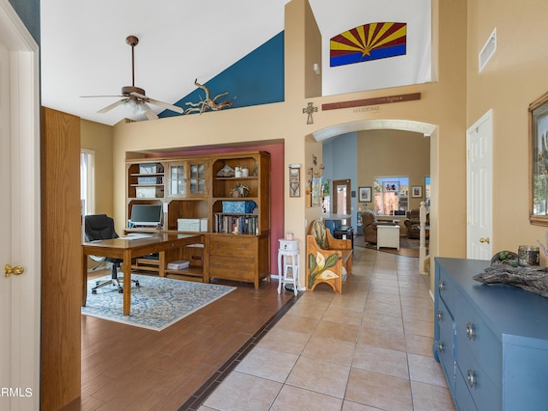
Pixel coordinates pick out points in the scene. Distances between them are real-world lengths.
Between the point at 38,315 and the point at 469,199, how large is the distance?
408 cm

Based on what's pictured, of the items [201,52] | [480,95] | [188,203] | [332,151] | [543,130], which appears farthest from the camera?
[332,151]

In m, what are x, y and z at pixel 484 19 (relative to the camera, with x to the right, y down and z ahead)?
(2.05, -1.81, 2.73)

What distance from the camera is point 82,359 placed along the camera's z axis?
238cm

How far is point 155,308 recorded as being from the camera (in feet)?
11.4

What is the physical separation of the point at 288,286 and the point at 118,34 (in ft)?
14.1

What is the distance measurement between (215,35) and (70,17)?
6.31 ft

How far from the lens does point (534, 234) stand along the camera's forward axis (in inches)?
70.7

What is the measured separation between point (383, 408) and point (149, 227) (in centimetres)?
481

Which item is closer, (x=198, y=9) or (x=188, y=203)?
(x=198, y=9)

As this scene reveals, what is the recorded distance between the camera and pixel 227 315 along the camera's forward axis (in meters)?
3.32

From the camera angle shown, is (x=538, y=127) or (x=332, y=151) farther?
(x=332, y=151)

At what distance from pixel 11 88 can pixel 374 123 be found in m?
3.85

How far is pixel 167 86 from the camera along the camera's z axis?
16.7 ft

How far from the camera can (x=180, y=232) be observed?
16.1 ft

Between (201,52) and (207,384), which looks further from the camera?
(201,52)

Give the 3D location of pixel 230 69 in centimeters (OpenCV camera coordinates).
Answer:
(-81, -249, 512)

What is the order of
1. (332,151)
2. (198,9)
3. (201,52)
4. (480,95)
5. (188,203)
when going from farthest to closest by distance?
(332,151)
(188,203)
(201,52)
(198,9)
(480,95)

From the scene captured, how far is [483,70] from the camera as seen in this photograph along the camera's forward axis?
2785mm

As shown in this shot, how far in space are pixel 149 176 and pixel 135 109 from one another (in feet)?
6.31

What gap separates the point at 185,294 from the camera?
3.99m

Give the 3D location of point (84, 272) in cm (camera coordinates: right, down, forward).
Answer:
(-250, 88, 364)

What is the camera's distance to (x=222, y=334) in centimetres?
284
